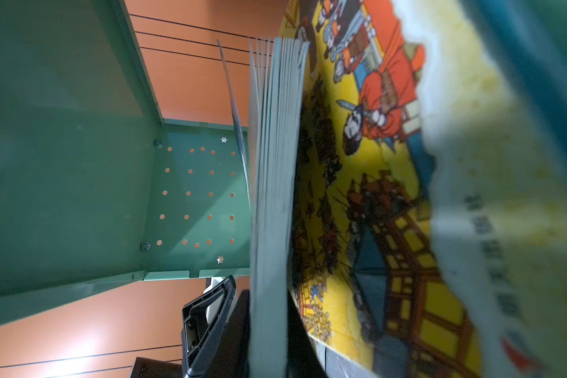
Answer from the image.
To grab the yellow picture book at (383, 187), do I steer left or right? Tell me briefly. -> Right.
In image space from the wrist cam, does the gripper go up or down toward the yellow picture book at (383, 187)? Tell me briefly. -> Go up to aim at the yellow picture book at (383, 187).
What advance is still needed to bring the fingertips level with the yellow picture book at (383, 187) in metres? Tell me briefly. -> The yellow picture book at (383, 187) is 0.005 meters ahead.
